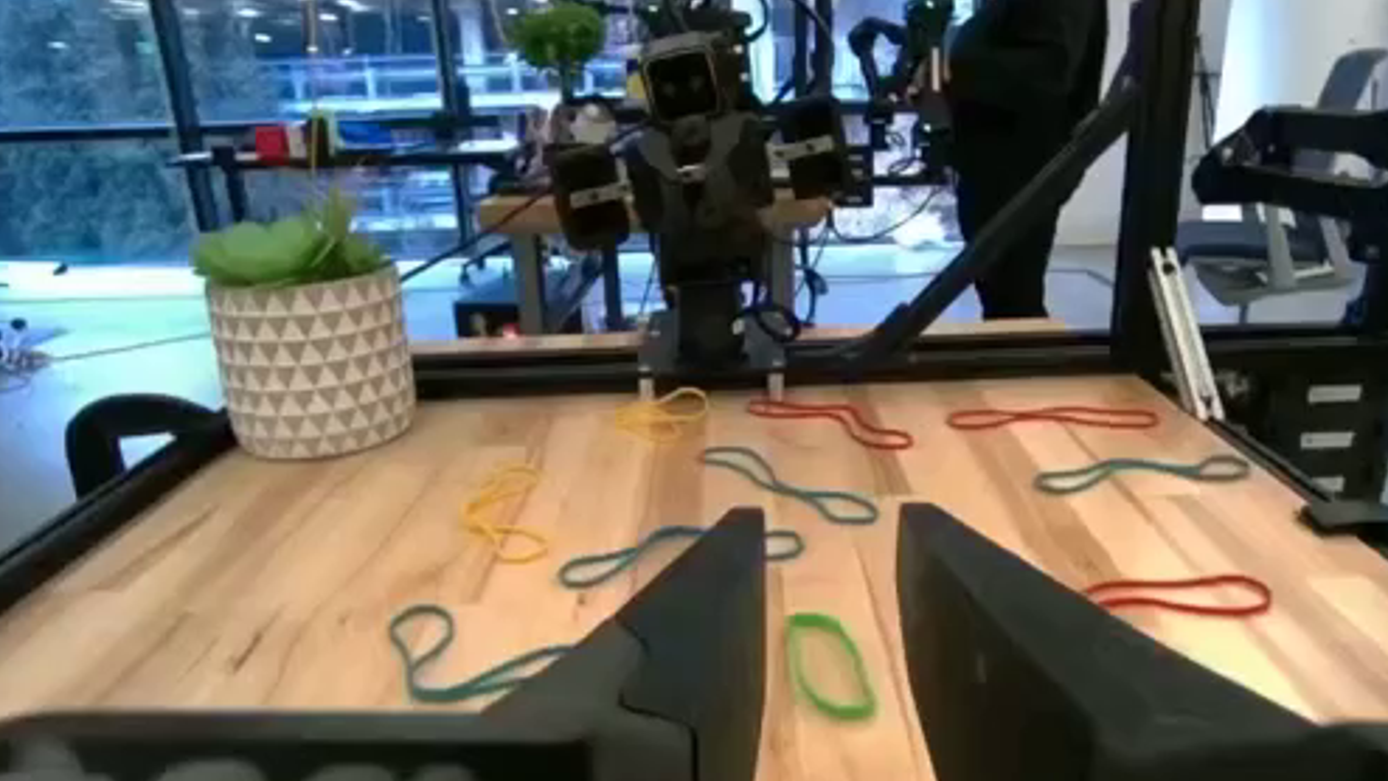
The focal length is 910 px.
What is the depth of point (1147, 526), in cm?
52.1
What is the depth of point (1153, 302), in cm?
76.1
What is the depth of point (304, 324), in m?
0.625
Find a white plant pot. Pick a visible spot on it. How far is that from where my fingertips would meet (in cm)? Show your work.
Where the fingertips would meet: at (840, 548), depth ≈ 11.0 cm
White plant pot: at (310, 338), depth ≈ 62.9 cm
Forward = object depth - fingertip depth = 62.9 - 11.0 = 51.9 cm
Right of the fingertips ≈ -31.9 cm
Down from the fingertips ≈ -5.4 cm
Total distance = √(forward² + right² + down²) = √(51.9² + (-31.9)² + (-5.4)²) = 61.2 cm
